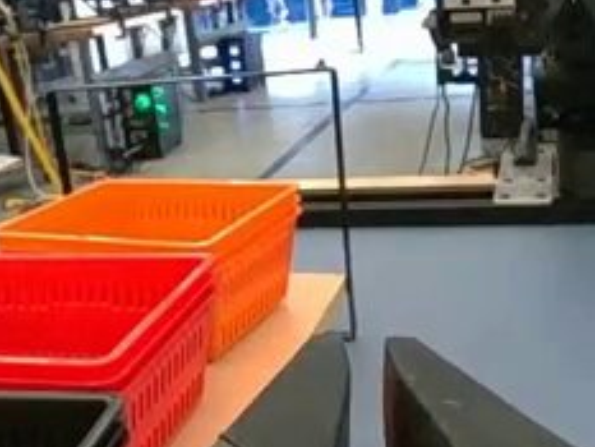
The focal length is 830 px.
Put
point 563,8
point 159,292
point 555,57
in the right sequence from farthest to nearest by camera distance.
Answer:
1. point 555,57
2. point 563,8
3. point 159,292

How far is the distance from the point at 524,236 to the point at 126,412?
0.486 m

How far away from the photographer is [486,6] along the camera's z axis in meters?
0.580

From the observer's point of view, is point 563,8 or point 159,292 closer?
point 159,292

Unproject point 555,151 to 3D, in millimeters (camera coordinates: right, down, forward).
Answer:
(237, -66, 766)

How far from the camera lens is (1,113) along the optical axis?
4803 millimetres

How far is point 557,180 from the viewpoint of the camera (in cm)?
74.0

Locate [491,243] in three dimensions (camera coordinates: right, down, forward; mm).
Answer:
(164, 17, 704)

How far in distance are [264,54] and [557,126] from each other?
4565 millimetres

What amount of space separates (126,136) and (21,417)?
454.2 cm

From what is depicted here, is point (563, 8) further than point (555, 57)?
No

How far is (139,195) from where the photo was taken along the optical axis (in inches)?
20.68

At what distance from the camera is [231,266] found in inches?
16.89

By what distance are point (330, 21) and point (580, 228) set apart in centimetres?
461.0

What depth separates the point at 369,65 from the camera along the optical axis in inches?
201.85

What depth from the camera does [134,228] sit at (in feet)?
1.732

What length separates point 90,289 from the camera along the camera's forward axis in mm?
405

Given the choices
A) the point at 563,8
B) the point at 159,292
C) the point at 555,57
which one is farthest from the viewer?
the point at 555,57

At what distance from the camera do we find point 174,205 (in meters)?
0.518

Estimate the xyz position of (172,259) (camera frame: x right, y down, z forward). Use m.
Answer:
(-0.060, 0.017, 0.394)

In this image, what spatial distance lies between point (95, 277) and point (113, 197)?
130 mm

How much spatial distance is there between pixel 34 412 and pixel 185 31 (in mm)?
4986
